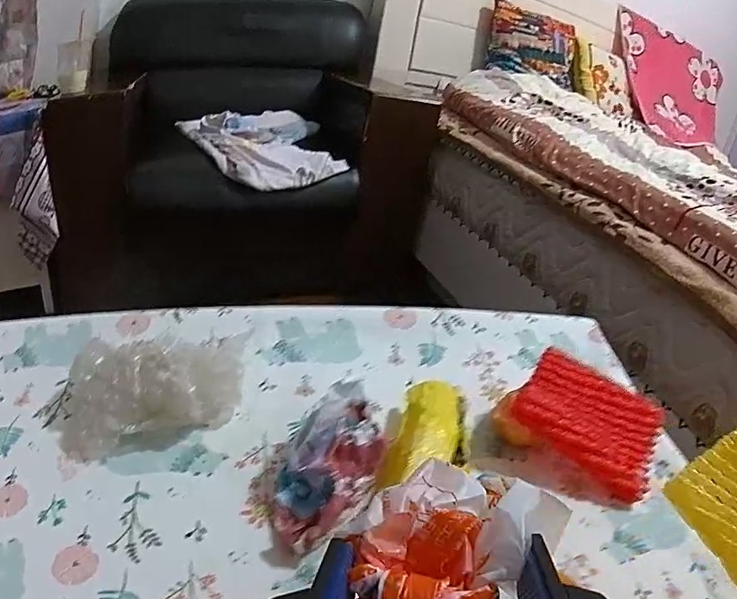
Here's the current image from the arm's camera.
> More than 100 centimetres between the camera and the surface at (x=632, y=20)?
Yes
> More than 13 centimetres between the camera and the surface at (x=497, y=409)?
Yes
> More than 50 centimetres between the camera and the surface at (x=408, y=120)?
Yes
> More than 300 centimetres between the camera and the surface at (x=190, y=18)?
No
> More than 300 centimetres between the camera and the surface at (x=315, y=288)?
No
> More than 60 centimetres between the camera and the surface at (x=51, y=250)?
Yes
